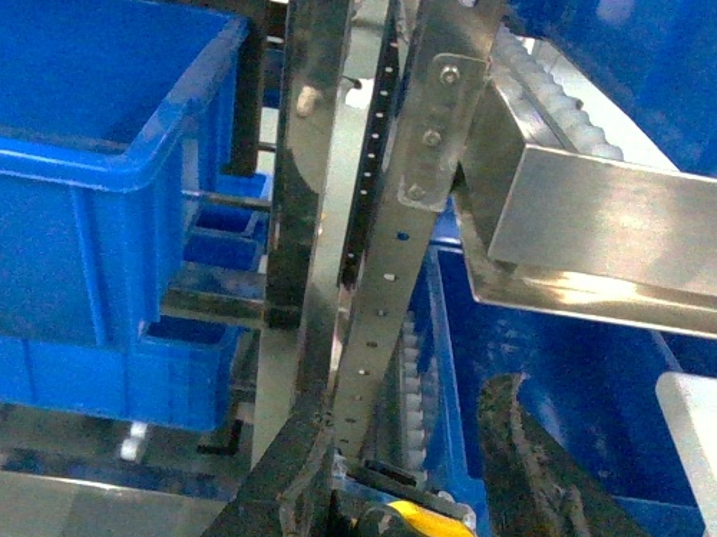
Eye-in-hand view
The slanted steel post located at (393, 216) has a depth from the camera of 19.6 inches.
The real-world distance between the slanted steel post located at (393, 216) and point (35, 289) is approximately 11.0 inches.
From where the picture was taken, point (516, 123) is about 12.6 inches away.
